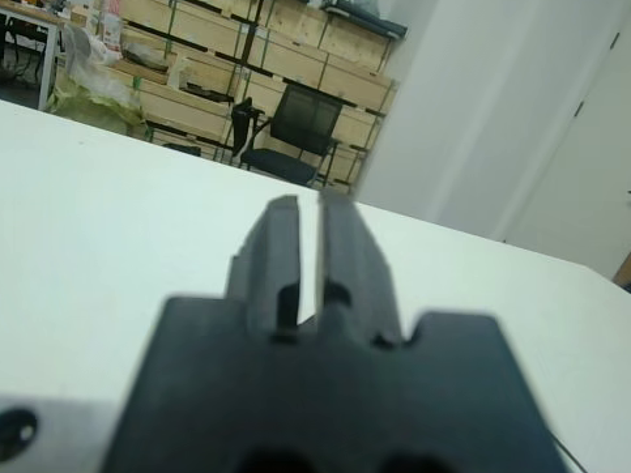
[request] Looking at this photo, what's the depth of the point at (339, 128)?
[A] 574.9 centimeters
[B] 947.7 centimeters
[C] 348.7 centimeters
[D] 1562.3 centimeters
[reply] [C]
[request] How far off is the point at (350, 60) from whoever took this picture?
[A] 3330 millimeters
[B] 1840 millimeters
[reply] [A]
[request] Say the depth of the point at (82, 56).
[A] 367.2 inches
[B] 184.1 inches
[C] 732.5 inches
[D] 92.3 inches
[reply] [D]
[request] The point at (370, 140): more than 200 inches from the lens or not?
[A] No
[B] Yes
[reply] [A]
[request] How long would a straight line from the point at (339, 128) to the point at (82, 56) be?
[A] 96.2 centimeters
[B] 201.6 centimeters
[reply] [B]
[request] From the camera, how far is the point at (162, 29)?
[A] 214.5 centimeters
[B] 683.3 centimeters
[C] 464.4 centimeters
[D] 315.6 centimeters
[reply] [D]
